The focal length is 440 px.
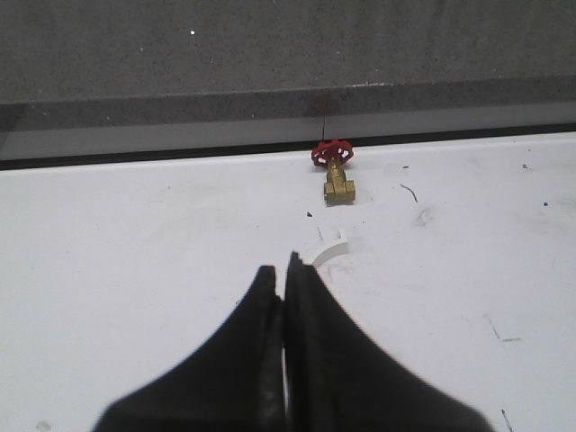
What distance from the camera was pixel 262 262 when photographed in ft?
1.486

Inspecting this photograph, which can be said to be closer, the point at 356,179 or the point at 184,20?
the point at 356,179

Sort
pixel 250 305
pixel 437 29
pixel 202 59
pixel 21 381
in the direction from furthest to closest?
pixel 437 29 → pixel 202 59 → pixel 21 381 → pixel 250 305

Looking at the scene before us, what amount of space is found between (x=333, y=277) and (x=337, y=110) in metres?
0.209

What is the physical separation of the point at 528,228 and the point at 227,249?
1.068ft

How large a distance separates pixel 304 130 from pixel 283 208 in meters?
0.113

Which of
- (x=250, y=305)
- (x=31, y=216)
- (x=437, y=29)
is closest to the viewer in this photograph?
(x=250, y=305)

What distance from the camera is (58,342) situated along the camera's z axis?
39.4 cm

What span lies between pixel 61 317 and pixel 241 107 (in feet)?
0.941

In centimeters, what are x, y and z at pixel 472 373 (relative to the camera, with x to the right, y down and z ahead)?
(15.5, 14.9, 37.4)

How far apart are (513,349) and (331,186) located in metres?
0.233

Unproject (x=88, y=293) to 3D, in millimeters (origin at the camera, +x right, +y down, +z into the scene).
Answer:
(-193, 94, 428)

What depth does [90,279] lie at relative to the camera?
1.442ft

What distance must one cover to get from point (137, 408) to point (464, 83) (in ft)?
1.755

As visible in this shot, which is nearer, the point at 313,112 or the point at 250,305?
the point at 250,305

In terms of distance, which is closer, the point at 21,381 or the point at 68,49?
the point at 21,381

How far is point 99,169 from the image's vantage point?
55.1cm

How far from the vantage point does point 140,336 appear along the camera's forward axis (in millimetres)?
398

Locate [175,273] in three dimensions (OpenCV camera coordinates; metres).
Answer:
(-0.113, 0.077, 0.444)

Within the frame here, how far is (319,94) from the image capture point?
51.6 cm

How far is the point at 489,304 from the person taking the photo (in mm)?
418

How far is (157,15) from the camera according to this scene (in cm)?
64.4

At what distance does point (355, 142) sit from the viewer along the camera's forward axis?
22.95 inches
